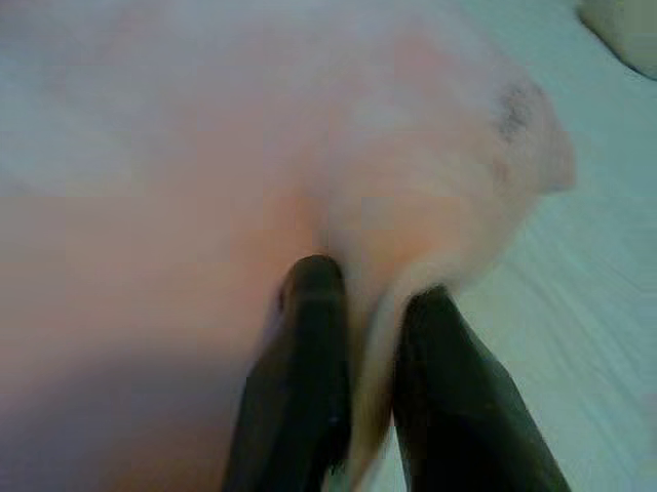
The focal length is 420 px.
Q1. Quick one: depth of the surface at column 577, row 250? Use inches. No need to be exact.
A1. Its depth is about 15in.

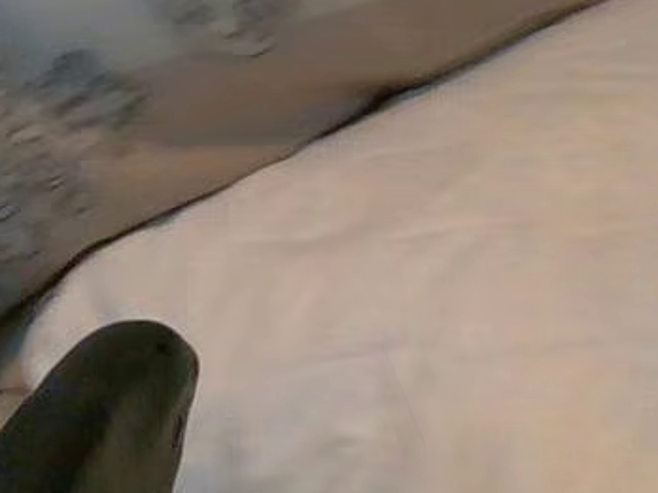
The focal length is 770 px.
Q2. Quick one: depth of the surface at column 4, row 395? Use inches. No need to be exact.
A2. Its depth is about 19in.

